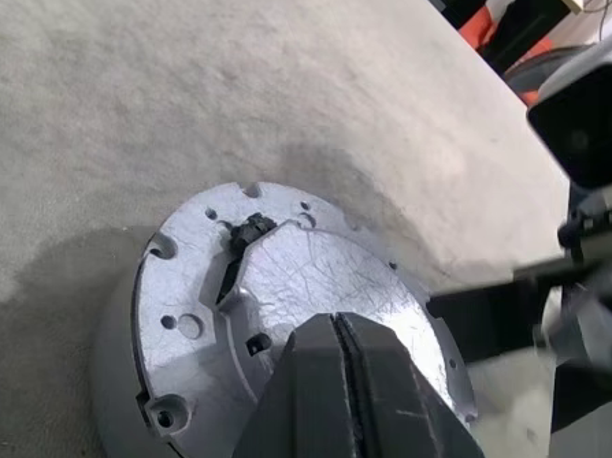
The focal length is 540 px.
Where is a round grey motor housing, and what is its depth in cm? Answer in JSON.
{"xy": [245, 263], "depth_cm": 11.7}
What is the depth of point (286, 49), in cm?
27.0
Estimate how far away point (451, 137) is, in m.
0.34
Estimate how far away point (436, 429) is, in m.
0.06
